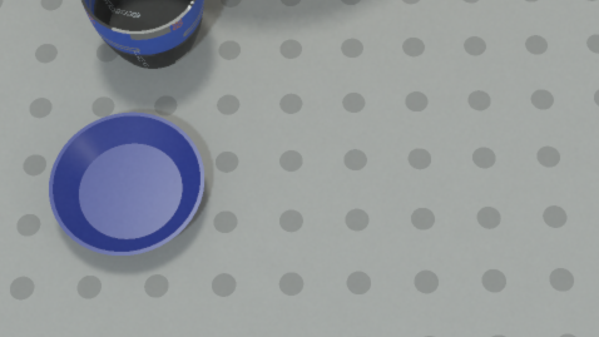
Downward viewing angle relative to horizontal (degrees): 66
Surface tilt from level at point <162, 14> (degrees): 0
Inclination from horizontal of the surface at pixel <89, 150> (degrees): 45
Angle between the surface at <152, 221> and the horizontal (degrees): 0
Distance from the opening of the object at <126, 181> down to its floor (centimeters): 1
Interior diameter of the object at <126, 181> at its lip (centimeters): 7
